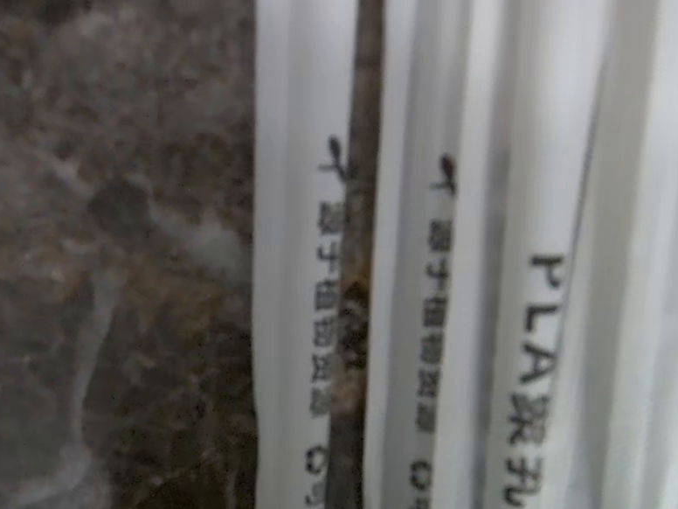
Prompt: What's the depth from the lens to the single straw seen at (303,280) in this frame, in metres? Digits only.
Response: 0.08

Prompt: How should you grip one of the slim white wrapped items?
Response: Gently, without crushing it.

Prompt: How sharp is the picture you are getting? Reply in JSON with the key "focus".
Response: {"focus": "blurry"}

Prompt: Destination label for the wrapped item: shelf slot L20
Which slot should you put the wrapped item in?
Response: It should go in slot L20.

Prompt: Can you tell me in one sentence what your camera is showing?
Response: Several long white paper-like wrappers, some printed with dark Chinese characters, lie side by side on a dark brown marbled surface.

